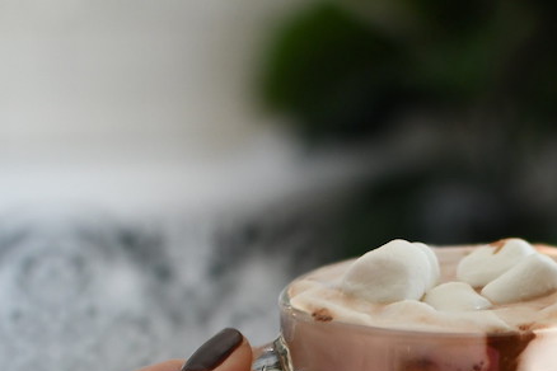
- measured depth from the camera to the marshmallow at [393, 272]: 37.9 centimeters
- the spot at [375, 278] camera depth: 38.0 centimeters
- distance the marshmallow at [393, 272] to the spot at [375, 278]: 0.4 centimeters
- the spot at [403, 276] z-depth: 37.8 centimeters
